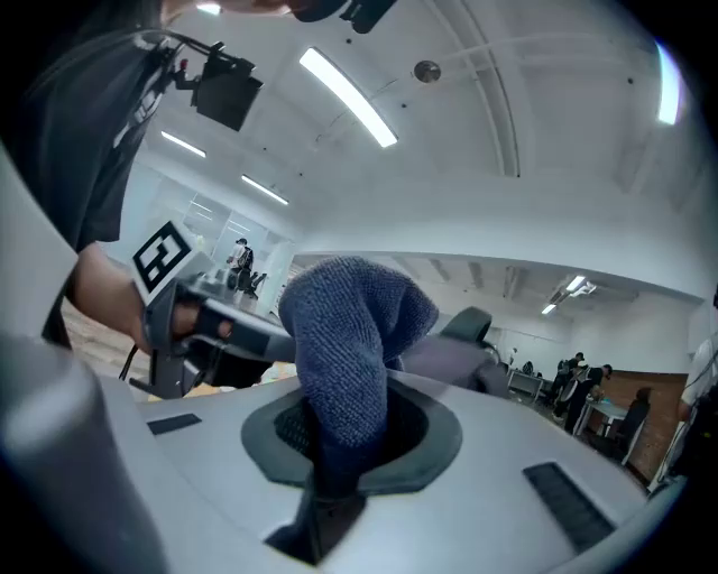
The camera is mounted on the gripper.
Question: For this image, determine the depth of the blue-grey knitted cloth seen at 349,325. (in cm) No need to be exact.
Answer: 7

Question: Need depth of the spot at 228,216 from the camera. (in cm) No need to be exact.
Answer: 370

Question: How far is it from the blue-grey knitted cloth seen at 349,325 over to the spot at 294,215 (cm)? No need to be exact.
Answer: 545

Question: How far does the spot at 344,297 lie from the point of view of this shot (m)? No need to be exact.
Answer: 0.07

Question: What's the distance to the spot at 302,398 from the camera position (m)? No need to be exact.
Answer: 0.07

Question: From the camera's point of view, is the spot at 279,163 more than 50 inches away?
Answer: Yes.

